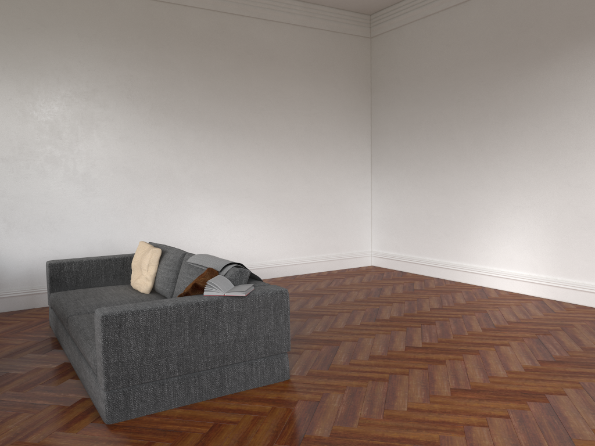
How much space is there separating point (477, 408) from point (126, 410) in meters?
2.07

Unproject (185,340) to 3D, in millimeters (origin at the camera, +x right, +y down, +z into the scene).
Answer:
(-687, 654, 3166)

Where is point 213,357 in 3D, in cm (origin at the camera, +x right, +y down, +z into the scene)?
(-53, 78, 327)

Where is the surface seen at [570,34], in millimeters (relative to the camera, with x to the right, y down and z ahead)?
(2917, -2132, 5497)

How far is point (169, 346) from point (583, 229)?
15.0ft

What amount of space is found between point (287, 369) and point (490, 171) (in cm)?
419

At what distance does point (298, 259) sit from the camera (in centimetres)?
776

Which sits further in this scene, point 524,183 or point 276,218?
point 276,218

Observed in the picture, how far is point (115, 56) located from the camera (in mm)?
6176

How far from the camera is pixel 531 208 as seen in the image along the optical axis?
6016 mm

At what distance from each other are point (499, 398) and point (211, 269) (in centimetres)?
209

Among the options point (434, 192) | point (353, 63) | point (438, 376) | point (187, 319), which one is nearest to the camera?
point (187, 319)

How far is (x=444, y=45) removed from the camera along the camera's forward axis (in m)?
6.96

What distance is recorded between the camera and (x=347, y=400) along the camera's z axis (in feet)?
10.6

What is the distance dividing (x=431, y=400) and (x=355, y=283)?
150 inches

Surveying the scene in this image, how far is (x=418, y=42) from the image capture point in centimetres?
734

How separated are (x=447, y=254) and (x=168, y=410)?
5004 mm

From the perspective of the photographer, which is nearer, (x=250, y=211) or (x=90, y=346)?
(x=90, y=346)

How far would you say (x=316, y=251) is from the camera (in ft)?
26.0

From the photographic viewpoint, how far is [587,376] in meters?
3.56

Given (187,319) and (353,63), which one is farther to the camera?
(353,63)

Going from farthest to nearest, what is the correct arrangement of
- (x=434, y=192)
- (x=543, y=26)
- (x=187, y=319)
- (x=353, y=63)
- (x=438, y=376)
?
(x=353, y=63)
(x=434, y=192)
(x=543, y=26)
(x=438, y=376)
(x=187, y=319)

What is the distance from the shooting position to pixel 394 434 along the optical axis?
9.13ft
